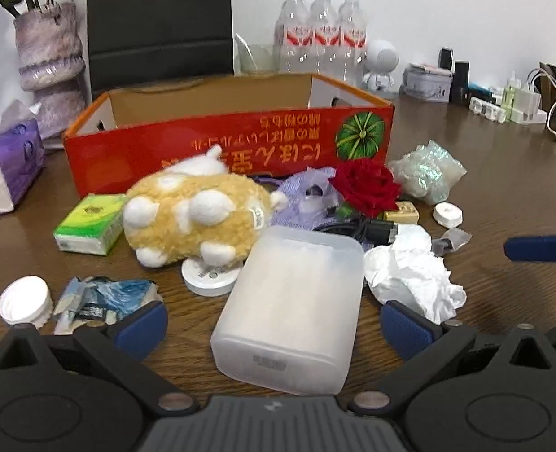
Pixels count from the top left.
Query: Tell me the distance from the viewpoint to point (396,189). Use mm. Answer in a sentence.
Result: The depth is 273 millimeters.
Query: Tell me the distance from the viewpoint to point (403,151). Use mm. Answer in a sentence.
Result: The depth is 416 millimeters.
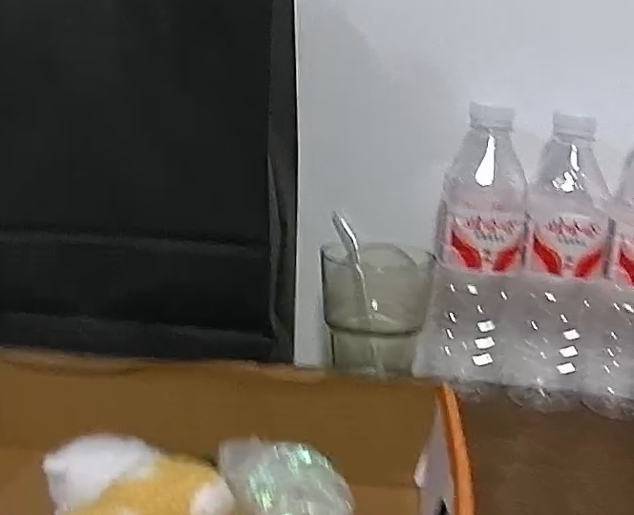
Query: Tell me the distance from the viewpoint to point (8,500). Use mm. Answer in a sentence.
Result: The depth is 372 millimeters.
Query: Tell me the distance from the viewpoint to point (382,464). Use mm. Answer in a sentence.
Result: The depth is 405 millimeters.
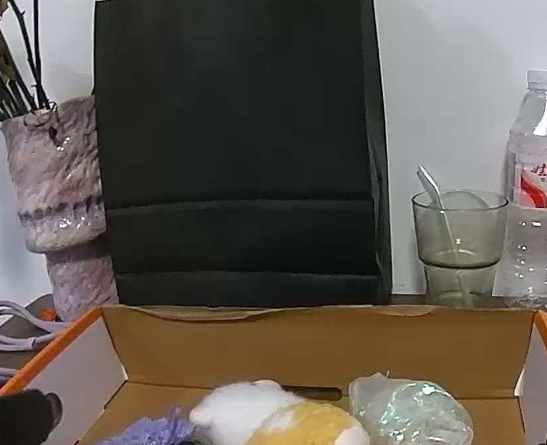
Query: Tell me the distance from the viewpoint to point (284,217). Use mm. Answer in a sentence.
Result: The depth is 396 millimeters.
Query: Tell me the distance from the viewpoint to point (363,362). Use mm. Answer in a sentence.
Result: The depth is 317 millimeters.
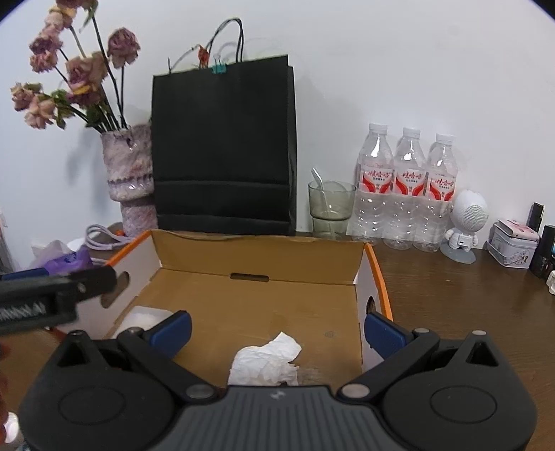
Query: Tell me the distance from the viewpoint to point (171,38). Use mm. Answer in a sentence.
Result: The depth is 436 millimeters.
Query: Tell me the distance from the viewpoint to point (192,158). Use mm. Answer in a sentence.
Result: The depth is 423 millimeters.
